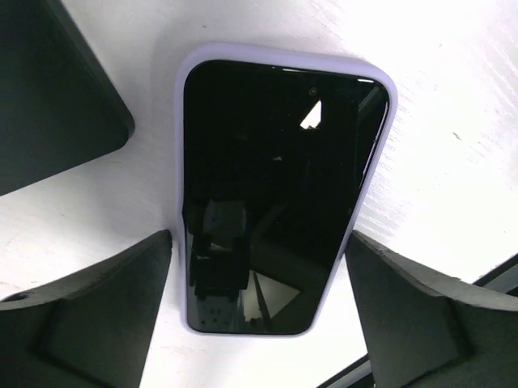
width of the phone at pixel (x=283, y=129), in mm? about 76 mm
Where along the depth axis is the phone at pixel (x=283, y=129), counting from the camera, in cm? about 11.4 cm
